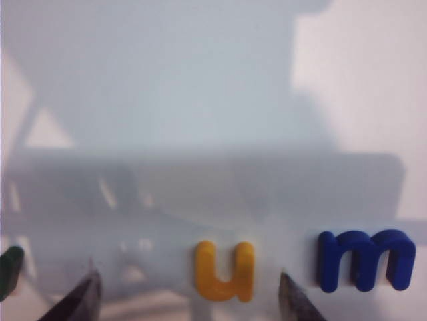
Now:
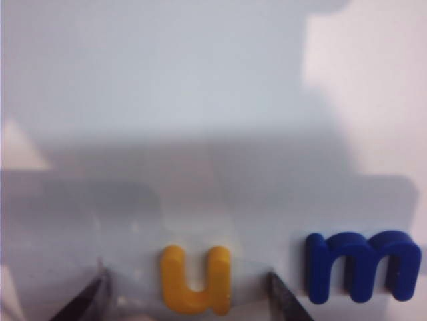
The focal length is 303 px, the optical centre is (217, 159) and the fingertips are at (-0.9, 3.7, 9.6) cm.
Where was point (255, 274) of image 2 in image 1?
[274, 266]
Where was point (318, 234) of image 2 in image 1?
[329, 232]
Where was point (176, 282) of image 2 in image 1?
[208, 272]
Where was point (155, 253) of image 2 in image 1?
[191, 248]
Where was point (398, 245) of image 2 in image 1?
[397, 241]
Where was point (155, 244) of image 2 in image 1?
[191, 240]
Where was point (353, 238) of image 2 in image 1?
[359, 235]
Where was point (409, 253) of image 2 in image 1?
[406, 249]
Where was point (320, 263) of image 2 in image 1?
[330, 257]
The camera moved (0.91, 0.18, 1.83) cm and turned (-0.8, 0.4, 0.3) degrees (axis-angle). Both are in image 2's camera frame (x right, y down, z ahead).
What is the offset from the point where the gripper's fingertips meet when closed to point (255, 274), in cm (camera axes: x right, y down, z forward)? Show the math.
In image 1: (274, 266)
Lens distortion: small
With the camera's turn undone = (274, 266) rotated by (0.8, -0.4, -0.3) degrees = (272, 261)
Disparity in x = 272 - 255 = 17 px
Pixels from centre = 272 - 217 = 55 px
Depth = (focal length * move right - pixels from centre * move ahead) / disparity = (303 * 0.91 - 55 * 1.83) / 17 = (275.73 - 100.65) / 17 = 175.08 / 17 = 10.3 cm
Right of the camera = (x - centre x) * depth / focal length = (255 - 217) * 10.3 / 303 = 1.3 cm
Down from the camera = (y - centre y) * depth / focal length = (274 - 159) * 10.3 / 303 = 3.9 cm
Offset = (right, down, depth) - fingertips = (1.3, 3.9, 10.3) - (-0.9, 3.7, 9.6) = (2.2, 0.2, 0.7) cm
Would closing now pinch that exact spot? maybe
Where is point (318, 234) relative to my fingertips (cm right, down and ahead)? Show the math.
In image 1: (329, 232)
Lens distortion: small
With the camera's turn undone = (329, 232) rotated by (0.8, -0.4, -0.3) degrees = (327, 227)
Disparity in x = 327 - 318 = 9 px, too small to triangulate
Estimated depth: about 9.3 cm
Right of the camera = (x - centre x) * depth / focal length = (318 - 217) * 9.3 / 303 = 3.1 cm
Down from the camera = (y - centre y) * depth / focal length = (234 - 159) * 9.3 / 303 = 2.3 cm
Offset = (right, down, depth) - fingertips = (3.1, 2.3, 9.3) - (-0.9, 3.7, 9.6) = (4.0, -1.4, -0.3) cm
Would closing now pinch that exact spot? maybe
